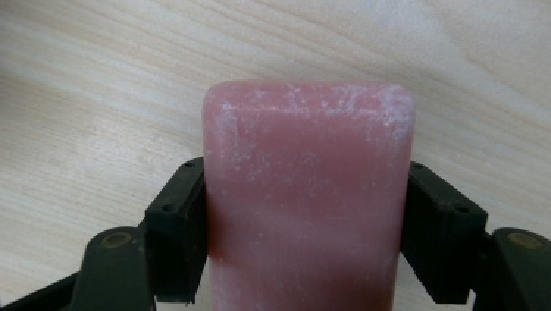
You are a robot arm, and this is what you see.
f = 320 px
What is the direct line distance between the point at <181, 110> and the point at <325, 49> in inches? Roughly is fine. Tell me briefly.
Answer: Best guess: 2 in.
What's the depth of the point at <80, 226> in this frame in inches? Roughly is fine. Answer in a sentence.
Answer: The point at <80, 226> sits about 5 in away.
From this vantage point, how far off is the point at <265, 78> in inches? Roughly is fine. Tell me briefly.
Answer: 4 in, roughly.
Is it more than 3 in from the camera to the point at <325, 49>?
Answer: yes
